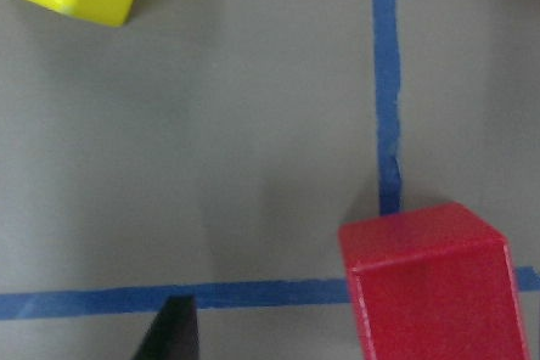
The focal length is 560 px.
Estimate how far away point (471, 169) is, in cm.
21.4
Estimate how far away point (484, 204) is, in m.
0.215
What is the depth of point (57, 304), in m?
0.210
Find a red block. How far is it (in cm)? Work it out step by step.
Location: (429, 270)
Opposite edges: (356, 322), (516, 290)
Apparent span = √((516 - 356)² + (322 - 290)²) = 163 px
Real span ≈ 4.9 cm
Depth = focal length · real span / apparent span = 560 · 4.9 / 163 = 16.8 cm
